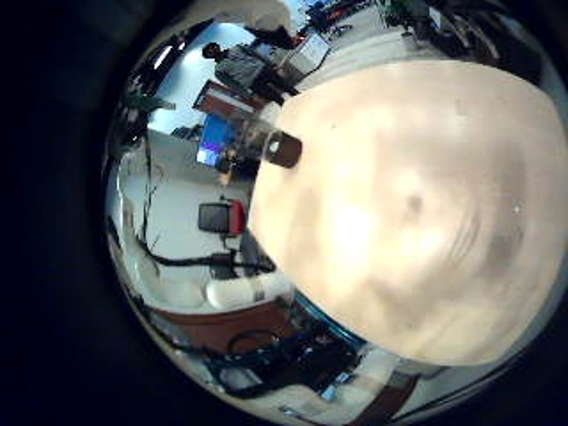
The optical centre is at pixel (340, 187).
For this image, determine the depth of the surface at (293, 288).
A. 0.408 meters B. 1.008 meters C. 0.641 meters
A. 0.408 meters
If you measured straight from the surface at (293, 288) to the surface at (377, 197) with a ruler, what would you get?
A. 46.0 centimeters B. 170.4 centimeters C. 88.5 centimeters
A. 46.0 centimeters
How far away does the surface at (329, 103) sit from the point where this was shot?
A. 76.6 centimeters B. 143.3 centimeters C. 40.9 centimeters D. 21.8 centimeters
C. 40.9 centimeters
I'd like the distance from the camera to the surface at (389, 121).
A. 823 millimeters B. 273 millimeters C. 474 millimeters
B. 273 millimeters
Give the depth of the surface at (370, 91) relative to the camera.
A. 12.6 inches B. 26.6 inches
A. 12.6 inches
